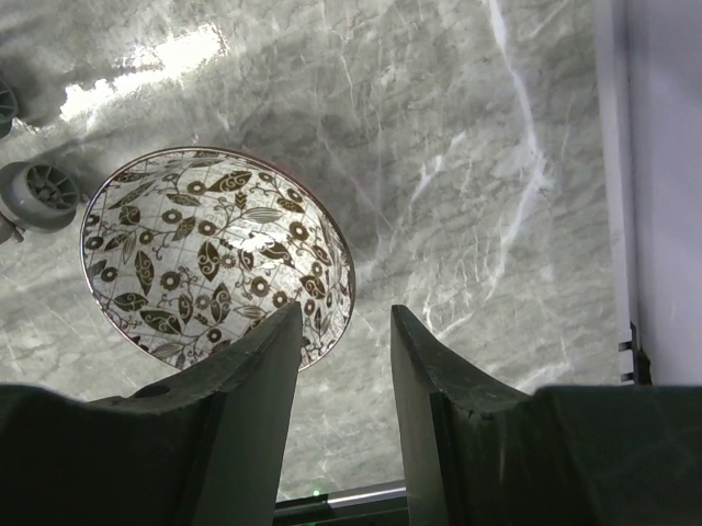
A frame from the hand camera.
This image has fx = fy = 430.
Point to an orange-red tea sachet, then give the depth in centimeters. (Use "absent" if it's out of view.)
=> absent
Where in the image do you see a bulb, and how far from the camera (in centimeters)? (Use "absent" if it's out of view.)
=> absent
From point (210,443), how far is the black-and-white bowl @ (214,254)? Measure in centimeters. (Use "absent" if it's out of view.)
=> About 17.9 cm.
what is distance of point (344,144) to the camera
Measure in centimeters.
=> About 21.1 cm.
